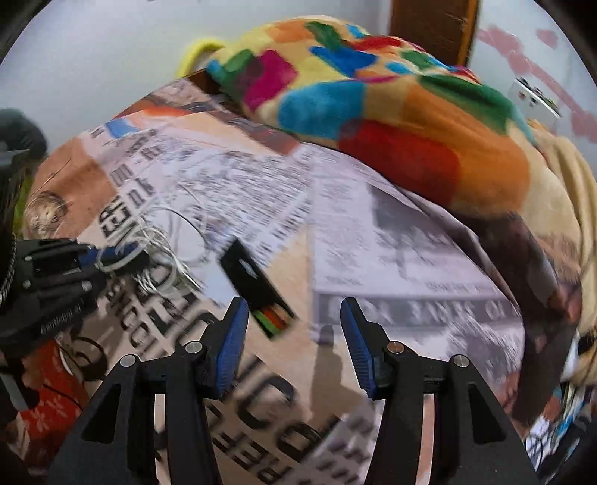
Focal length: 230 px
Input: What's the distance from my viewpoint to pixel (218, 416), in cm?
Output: 11.9 cm
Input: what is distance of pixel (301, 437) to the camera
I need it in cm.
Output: 11.2 cm
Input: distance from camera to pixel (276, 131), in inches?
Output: 10.7 in
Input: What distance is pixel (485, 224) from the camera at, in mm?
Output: 194 mm
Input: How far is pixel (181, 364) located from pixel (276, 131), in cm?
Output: 28.2 cm
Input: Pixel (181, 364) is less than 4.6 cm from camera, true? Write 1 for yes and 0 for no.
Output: 0
